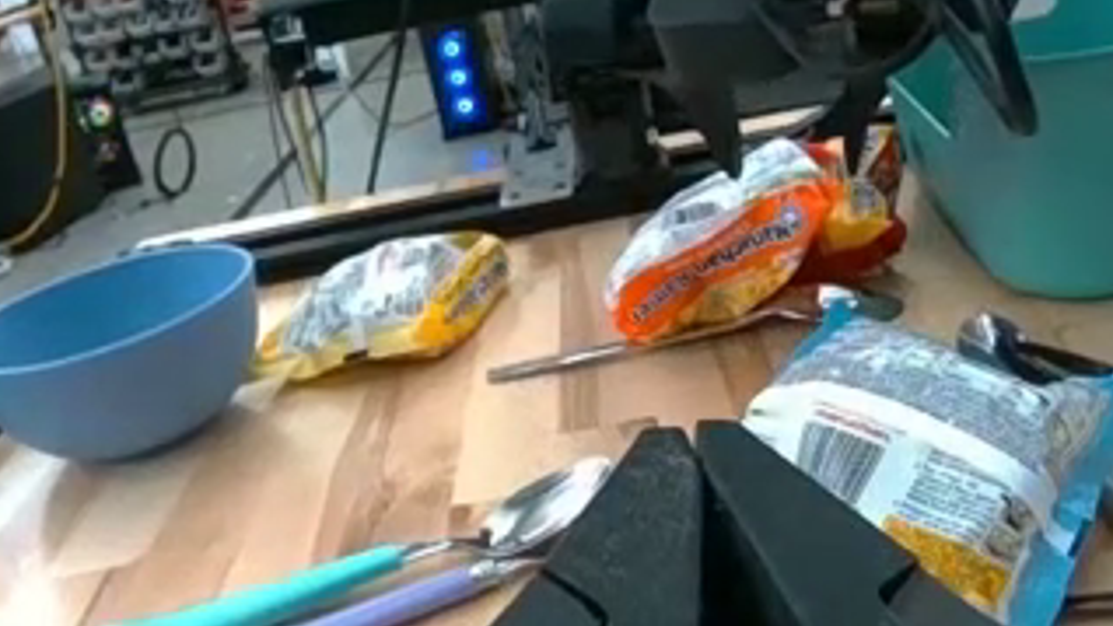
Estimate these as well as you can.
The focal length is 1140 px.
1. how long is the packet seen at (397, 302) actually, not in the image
12.4 centimeters
